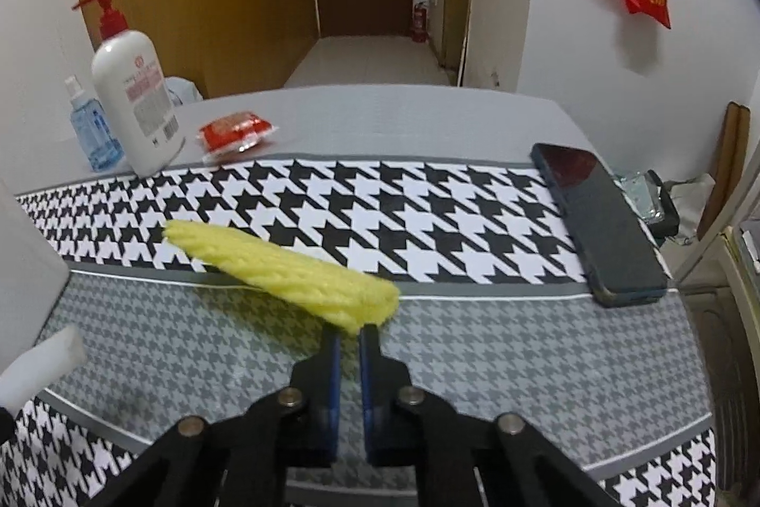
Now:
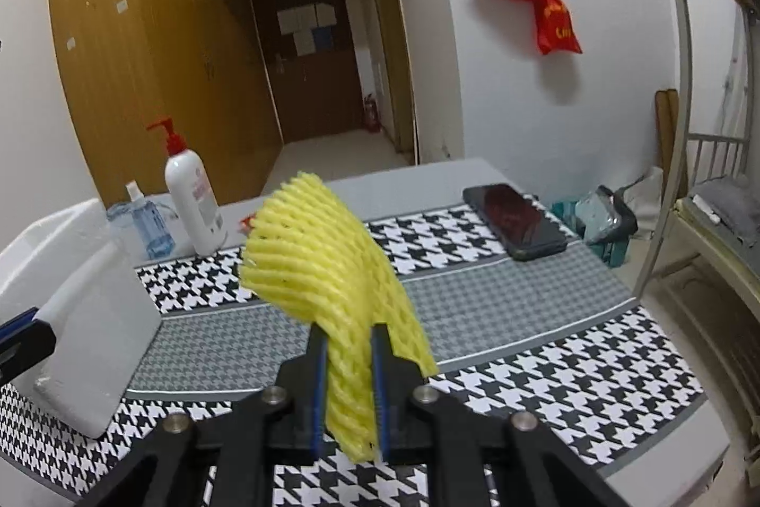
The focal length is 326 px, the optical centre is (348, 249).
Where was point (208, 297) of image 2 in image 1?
[125, 247]
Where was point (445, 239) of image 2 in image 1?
[497, 224]
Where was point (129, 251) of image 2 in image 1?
[81, 156]
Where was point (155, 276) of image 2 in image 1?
[88, 199]
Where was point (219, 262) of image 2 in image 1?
[157, 189]
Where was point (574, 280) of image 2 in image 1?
[660, 364]
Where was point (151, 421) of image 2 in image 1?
[39, 429]
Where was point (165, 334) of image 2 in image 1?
[68, 298]
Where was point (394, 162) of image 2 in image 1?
[435, 77]
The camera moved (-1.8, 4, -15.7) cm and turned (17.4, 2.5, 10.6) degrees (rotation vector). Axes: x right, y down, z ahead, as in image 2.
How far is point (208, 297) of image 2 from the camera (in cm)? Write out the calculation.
Same point in image 1: (125, 247)
Lens distortion: too large to triangulate
Depth by eye ~ 35.4 cm
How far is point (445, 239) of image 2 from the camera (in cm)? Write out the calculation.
Same point in image 1: (497, 224)
Lens distortion: too large to triangulate
Depth by eye ~ 36.5 cm
